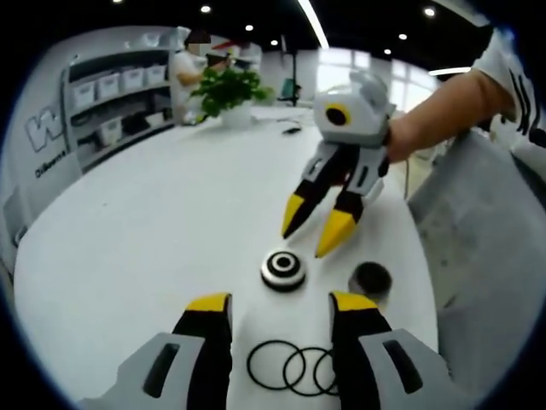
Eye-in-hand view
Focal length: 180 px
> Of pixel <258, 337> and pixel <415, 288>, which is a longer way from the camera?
Pixel <415, 288>
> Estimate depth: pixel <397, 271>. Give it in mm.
163 millimeters
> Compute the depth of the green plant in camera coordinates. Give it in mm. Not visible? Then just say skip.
604 millimeters
